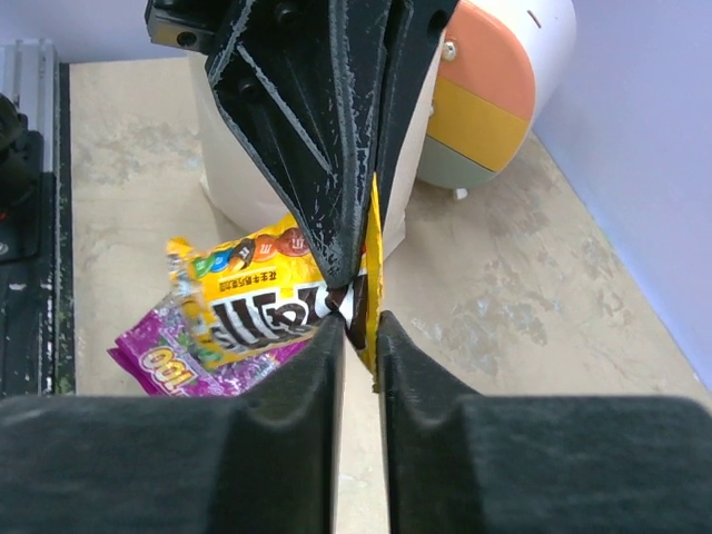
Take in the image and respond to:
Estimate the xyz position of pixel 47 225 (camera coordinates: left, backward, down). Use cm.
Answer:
(37.5, -51.2, -5.6)

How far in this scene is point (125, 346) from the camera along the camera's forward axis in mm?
409

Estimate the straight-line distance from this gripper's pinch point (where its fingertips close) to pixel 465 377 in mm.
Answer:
387

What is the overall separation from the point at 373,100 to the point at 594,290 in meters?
0.571

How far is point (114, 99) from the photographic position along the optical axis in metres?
0.635

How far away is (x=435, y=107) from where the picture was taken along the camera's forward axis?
51.6 centimetres

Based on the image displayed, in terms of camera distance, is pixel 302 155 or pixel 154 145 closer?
pixel 302 155

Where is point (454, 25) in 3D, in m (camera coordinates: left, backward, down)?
(-0.093, -0.441, -0.253)

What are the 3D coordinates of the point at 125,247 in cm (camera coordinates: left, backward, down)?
(28.6, -52.0, -3.0)

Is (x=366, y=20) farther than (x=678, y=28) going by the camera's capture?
No

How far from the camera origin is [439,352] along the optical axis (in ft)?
1.685

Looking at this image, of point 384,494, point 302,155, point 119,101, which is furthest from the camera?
point 119,101

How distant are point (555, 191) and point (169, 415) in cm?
72.9

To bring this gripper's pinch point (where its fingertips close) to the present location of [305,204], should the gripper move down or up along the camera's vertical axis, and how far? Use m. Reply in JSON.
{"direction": "up", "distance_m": 0.038}

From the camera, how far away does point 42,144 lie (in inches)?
22.34

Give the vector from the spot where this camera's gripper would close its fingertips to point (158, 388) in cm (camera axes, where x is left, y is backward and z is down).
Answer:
(18.7, -24.8, 9.0)

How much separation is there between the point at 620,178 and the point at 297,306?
628mm

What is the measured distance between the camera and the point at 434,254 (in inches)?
22.95

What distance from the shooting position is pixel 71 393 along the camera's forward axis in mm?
432

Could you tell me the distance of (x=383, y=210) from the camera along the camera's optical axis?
140mm

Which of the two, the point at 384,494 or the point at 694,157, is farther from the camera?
the point at 694,157

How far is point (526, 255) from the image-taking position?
1.988 feet

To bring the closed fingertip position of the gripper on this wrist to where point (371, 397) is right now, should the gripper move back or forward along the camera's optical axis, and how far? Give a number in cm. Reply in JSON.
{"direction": "forward", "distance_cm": 32.5}

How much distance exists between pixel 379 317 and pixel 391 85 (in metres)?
0.068

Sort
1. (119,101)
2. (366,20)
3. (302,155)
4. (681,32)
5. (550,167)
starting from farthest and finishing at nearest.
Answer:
(550,167) > (119,101) > (681,32) > (302,155) > (366,20)

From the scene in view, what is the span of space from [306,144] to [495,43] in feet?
1.265

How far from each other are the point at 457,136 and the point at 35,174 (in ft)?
1.725
